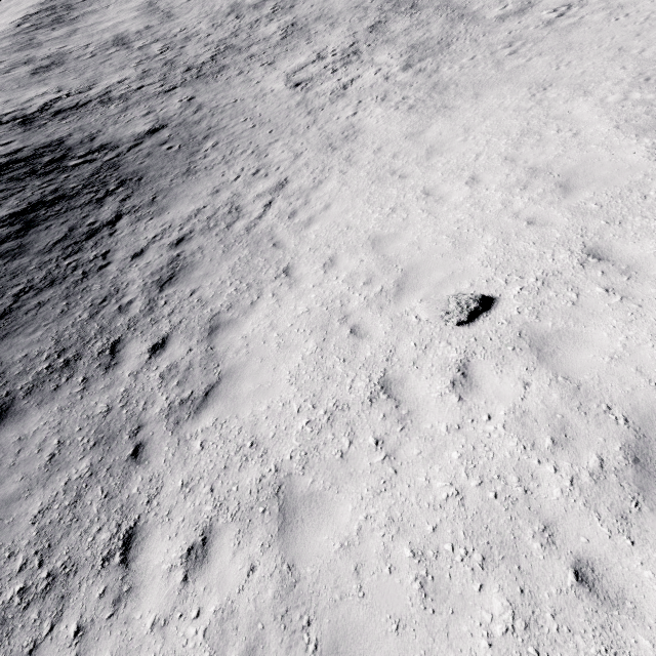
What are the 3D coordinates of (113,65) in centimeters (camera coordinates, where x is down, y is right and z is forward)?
(-2098, -1713, 2617)

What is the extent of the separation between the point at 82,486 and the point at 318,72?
2277cm

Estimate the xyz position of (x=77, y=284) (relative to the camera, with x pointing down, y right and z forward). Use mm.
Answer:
(-1160, -6674, 8734)

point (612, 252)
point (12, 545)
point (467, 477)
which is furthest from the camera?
point (612, 252)

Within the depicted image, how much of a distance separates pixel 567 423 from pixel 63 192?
16.9m

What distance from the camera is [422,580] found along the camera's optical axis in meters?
3.37

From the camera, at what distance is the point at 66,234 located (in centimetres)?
1059

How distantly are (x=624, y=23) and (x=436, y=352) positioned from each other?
15508 mm

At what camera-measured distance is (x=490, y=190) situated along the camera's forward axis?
7.66 meters

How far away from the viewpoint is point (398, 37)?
20.9 meters

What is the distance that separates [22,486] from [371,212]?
8.82 metres

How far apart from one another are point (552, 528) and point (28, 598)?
622 centimetres

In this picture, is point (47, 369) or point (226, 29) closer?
point (47, 369)

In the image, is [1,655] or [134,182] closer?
[1,655]

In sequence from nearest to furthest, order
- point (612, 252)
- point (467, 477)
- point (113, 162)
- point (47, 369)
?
point (467, 477), point (612, 252), point (47, 369), point (113, 162)

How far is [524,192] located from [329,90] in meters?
13.9

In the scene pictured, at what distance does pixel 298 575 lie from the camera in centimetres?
369

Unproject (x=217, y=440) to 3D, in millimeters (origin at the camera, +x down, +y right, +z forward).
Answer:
(1760, -1728, 5145)

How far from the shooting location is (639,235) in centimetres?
545

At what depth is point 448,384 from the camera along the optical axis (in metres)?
4.76

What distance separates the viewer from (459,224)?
7.16 m

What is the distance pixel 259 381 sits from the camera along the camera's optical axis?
227 inches

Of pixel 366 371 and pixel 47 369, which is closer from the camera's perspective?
pixel 366 371
